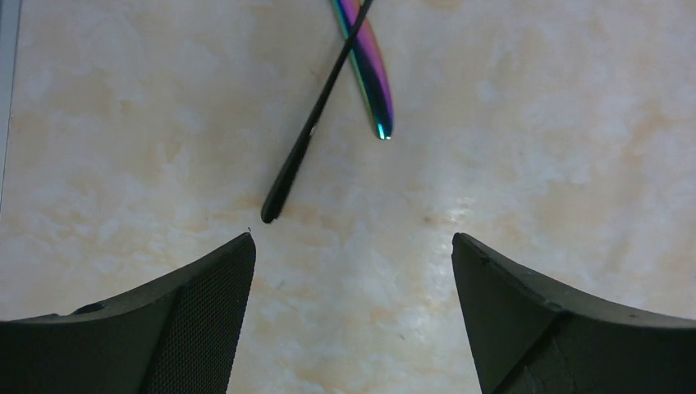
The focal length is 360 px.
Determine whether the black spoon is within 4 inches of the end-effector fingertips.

yes

